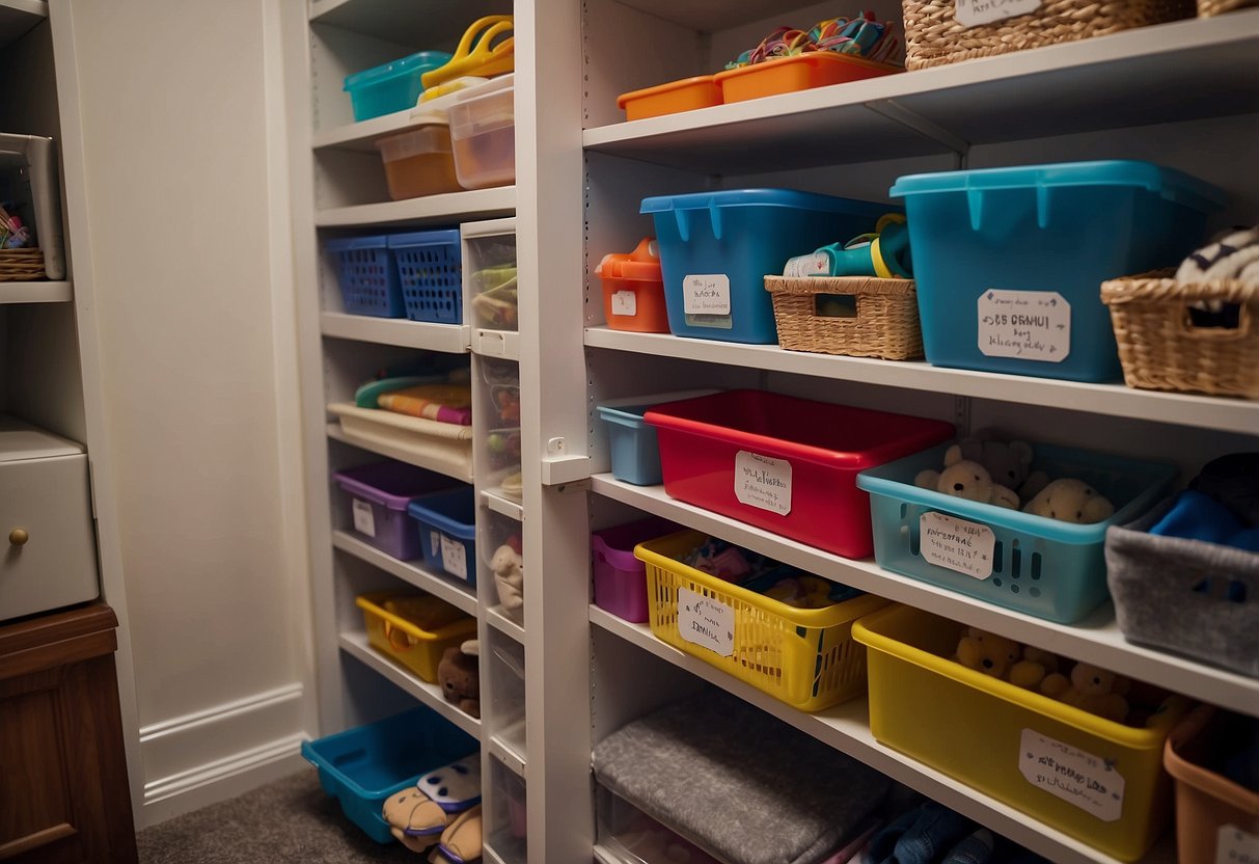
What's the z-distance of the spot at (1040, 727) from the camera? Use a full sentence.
Looking through the camera, the spot at (1040, 727) is about 4.1 ft away.
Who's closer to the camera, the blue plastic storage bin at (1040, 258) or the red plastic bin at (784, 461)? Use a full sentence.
Out of the blue plastic storage bin at (1040, 258) and the red plastic bin at (784, 461), closest to the camera is the blue plastic storage bin.
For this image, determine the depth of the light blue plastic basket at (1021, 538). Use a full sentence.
The light blue plastic basket at (1021, 538) appears at a camera distance of 4.0 ft.
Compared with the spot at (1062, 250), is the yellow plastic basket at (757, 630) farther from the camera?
yep
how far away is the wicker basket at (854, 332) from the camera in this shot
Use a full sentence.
In this image, the depth of the wicker basket at (854, 332) is roughly 4.4 ft.
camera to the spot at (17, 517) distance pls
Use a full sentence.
The estimated depth of the spot at (17, 517) from the camera is 5.7 ft.
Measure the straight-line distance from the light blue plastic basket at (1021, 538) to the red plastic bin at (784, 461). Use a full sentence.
distance from the light blue plastic basket at (1021, 538) to the red plastic bin at (784, 461) is roughly 1.1 ft
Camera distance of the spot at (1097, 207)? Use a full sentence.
Along the camera's viewing axis, the spot at (1097, 207) is 3.7 ft out.
